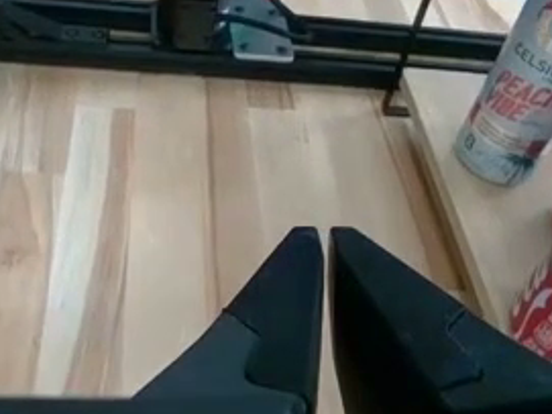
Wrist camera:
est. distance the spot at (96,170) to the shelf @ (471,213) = 25 centimeters
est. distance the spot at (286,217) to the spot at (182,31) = 17 centimeters
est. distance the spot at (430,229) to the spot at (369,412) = 40 centimeters
